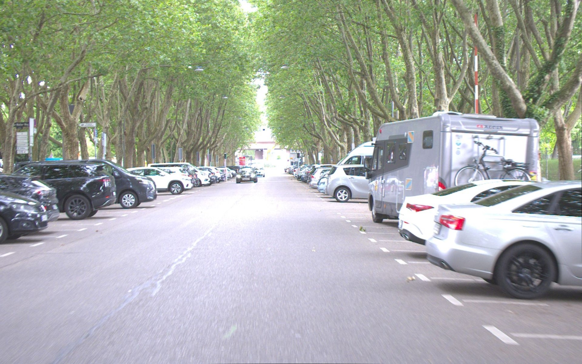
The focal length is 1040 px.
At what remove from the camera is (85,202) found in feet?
106

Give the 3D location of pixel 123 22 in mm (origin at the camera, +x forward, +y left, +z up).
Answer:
(48262, 7681, 7198)

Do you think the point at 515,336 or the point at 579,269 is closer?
the point at 515,336

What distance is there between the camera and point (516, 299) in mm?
12592

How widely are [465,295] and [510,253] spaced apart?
2.82ft

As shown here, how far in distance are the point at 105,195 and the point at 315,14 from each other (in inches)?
958

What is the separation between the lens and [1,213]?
22475 millimetres

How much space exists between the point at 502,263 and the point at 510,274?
0.15 meters

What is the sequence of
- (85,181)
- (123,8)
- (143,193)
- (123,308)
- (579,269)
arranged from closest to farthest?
1. (123,308)
2. (579,269)
3. (85,181)
4. (143,193)
5. (123,8)

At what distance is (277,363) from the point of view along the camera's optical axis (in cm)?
819

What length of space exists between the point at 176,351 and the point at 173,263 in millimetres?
8239

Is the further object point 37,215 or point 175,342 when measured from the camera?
point 37,215

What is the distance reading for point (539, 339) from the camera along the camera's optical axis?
9507 millimetres

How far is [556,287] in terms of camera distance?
12362 millimetres

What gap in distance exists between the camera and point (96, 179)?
1274 inches

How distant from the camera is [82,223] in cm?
2991

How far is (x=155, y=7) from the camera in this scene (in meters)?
46.9

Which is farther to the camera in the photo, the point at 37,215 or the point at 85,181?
the point at 85,181

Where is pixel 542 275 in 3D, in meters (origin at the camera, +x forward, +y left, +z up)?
(12.18, -2.97, -1.14)

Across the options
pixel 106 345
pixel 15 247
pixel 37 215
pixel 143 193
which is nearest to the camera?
pixel 106 345

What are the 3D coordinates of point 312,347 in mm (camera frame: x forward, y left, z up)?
(8820, -195, -1429)

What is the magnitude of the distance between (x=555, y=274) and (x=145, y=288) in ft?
16.6

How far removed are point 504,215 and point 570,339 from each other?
3.06 metres
